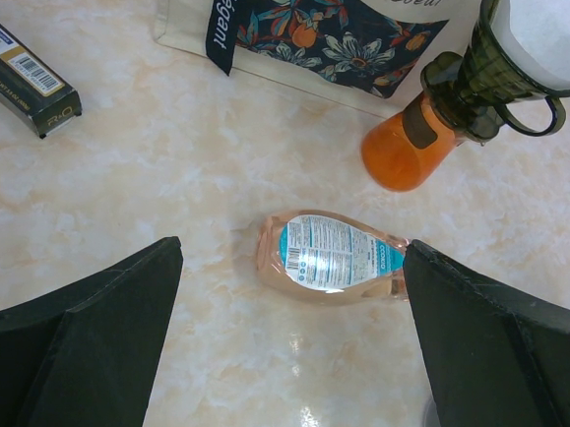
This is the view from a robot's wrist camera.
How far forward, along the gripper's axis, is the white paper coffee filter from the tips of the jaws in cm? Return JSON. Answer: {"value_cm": 18.8}
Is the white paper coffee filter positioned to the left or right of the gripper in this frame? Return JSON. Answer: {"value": "right"}
